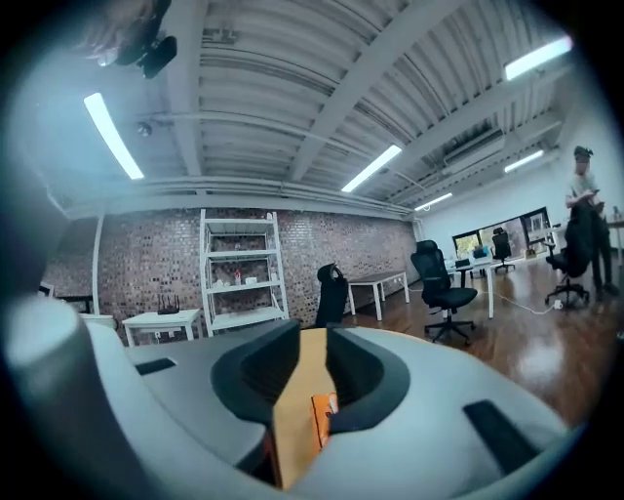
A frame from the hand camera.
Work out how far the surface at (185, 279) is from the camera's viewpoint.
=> 1714 millimetres
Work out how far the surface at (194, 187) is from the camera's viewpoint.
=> 1773 millimetres
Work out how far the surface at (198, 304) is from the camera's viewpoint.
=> 1717 millimetres
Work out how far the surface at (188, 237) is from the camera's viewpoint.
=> 1860 millimetres
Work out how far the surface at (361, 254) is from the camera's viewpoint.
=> 3370 millimetres
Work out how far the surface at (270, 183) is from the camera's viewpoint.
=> 2156 millimetres
